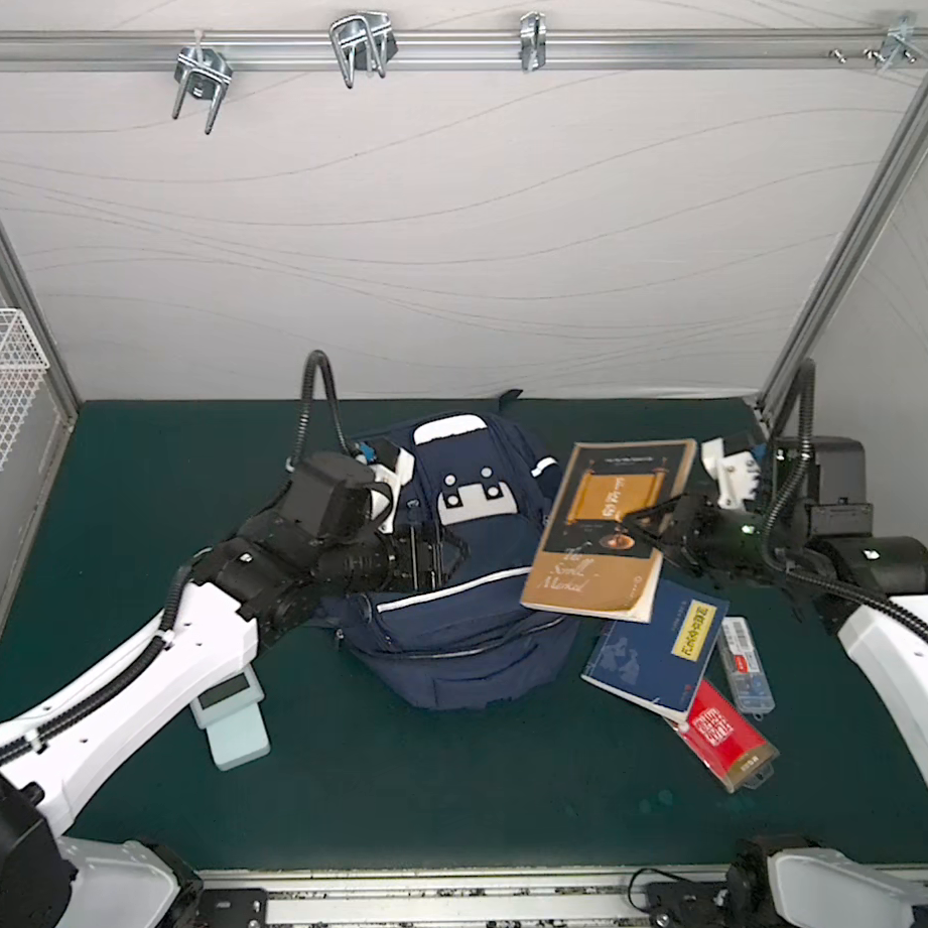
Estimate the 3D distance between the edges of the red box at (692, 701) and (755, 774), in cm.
10.0
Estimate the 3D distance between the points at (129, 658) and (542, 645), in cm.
55.3
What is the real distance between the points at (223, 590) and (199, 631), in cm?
3.9
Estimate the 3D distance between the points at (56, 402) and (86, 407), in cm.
4.6
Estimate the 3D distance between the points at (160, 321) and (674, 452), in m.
0.786
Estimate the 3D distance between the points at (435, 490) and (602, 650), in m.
0.311
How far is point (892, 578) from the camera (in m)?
0.525
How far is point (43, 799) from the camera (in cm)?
41.5
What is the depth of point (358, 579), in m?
0.653
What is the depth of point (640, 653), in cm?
93.9
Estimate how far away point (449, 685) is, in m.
0.874
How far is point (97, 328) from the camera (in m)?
1.148
